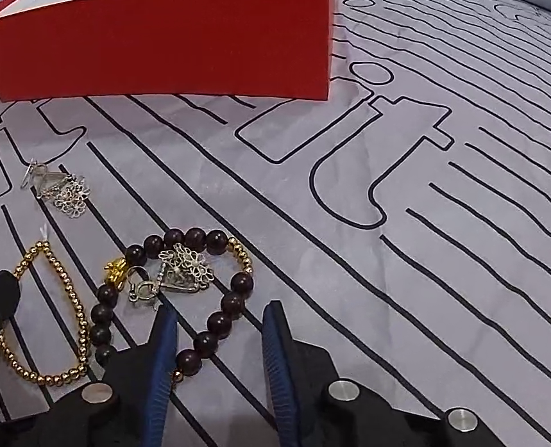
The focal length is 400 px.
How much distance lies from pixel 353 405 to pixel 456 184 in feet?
0.395

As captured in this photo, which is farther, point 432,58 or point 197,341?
point 432,58

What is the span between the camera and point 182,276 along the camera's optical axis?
5.46 inches

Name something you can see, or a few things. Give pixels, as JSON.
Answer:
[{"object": "dark bead bracelet", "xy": [213, 341]}]

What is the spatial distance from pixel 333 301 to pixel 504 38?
0.866 feet

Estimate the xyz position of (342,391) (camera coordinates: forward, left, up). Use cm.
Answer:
(7.8, -1.5, -3.5)

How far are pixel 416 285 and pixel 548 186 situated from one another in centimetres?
9.4

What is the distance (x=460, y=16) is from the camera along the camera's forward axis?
0.890 ft

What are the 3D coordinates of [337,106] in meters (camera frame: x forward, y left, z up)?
(0.195, -0.032, 0.059)

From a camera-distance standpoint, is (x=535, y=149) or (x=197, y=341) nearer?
(x=197, y=341)

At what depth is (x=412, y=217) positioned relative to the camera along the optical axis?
152 mm

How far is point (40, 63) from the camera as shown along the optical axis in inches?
7.72

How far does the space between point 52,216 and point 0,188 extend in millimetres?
47

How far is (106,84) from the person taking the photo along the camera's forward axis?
0.208m

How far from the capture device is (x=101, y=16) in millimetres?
168

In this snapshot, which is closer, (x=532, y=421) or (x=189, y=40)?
(x=532, y=421)

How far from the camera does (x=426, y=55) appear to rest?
0.227 metres

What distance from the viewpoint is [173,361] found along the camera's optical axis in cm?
11.0
